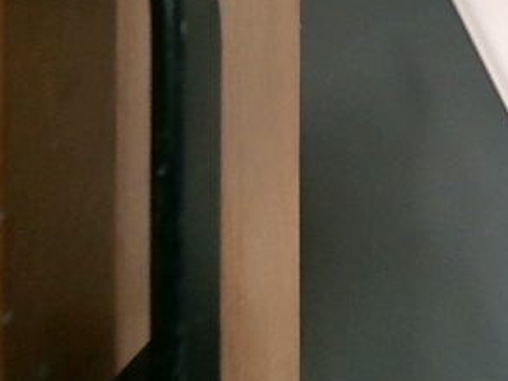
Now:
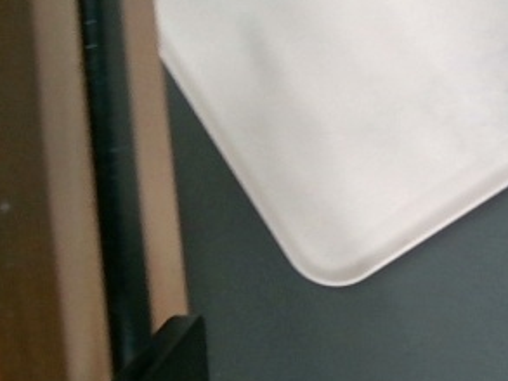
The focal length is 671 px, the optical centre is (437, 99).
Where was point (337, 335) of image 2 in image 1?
out of view
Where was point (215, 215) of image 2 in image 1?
out of view
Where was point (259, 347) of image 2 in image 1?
out of view
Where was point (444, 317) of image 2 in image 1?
out of view
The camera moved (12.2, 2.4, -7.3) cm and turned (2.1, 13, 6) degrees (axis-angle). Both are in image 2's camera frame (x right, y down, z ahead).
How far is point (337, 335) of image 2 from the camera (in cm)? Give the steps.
Match in image 1: out of view, so can't triangulate
Depth ≈ 44.5 cm
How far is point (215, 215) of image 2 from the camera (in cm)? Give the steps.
Match in image 1: out of view, so can't triangulate
Depth ≈ 45.0 cm
